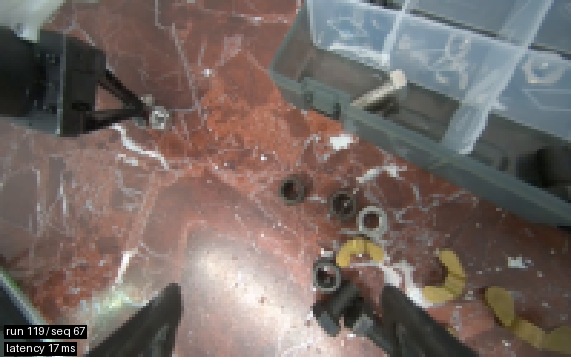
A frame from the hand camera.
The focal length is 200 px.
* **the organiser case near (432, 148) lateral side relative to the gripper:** right
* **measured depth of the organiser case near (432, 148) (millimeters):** 132
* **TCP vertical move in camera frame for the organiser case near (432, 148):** up
